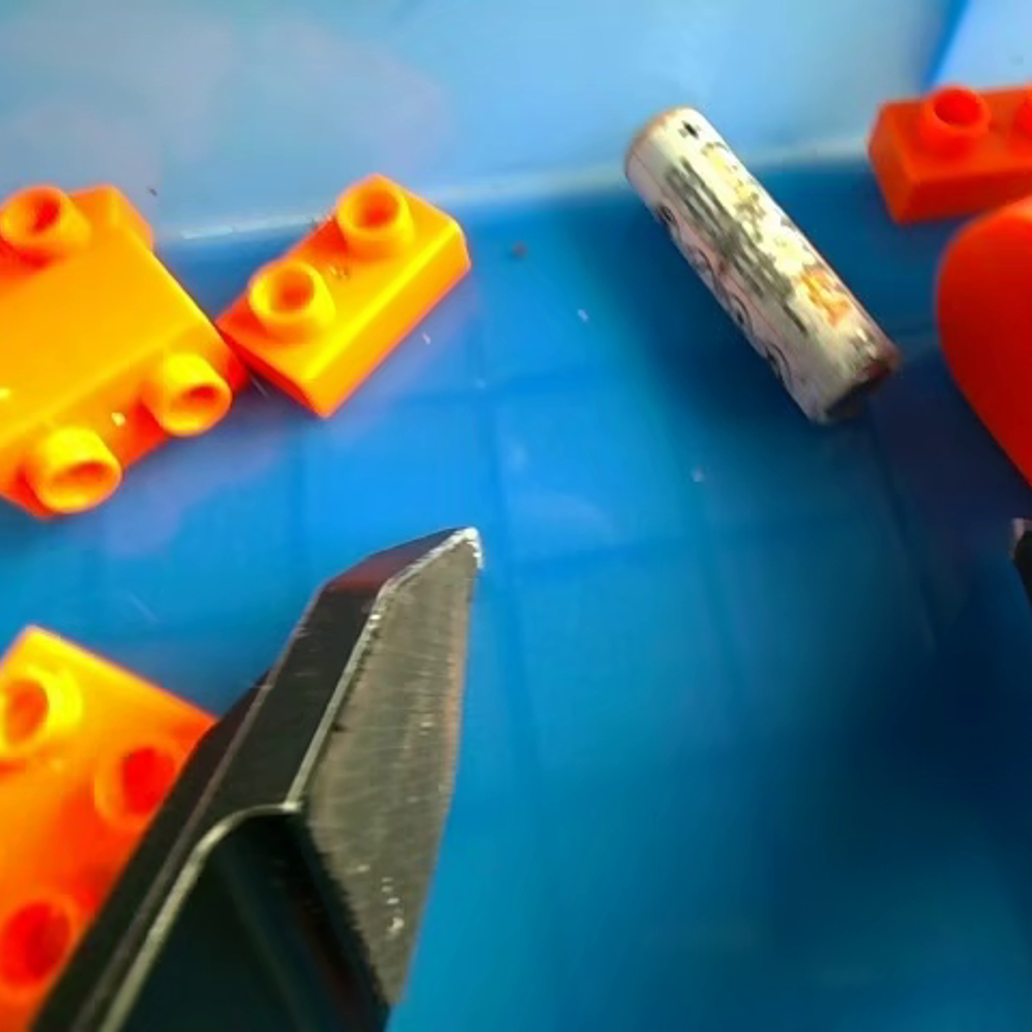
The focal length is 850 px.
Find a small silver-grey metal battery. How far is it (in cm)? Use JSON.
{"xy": [762, 295], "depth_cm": 11.2}
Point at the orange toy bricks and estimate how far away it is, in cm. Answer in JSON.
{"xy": [349, 291], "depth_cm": 11.1}
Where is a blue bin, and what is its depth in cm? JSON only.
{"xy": [600, 562], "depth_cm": 10.9}
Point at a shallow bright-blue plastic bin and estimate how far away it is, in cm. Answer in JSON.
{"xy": [665, 643], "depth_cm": 10.5}
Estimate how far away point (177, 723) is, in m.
0.090
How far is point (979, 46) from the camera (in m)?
0.122
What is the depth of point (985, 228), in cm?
10.3
